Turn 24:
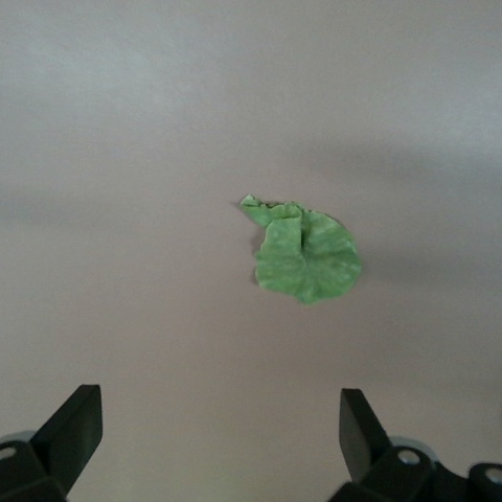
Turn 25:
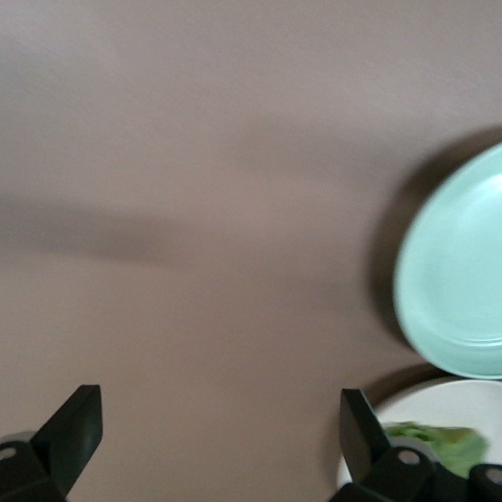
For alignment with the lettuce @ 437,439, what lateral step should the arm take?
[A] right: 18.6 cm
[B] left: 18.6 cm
A
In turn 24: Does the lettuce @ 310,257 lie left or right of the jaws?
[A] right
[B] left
A
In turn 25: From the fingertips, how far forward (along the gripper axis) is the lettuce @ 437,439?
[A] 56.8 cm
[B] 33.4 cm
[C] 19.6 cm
C
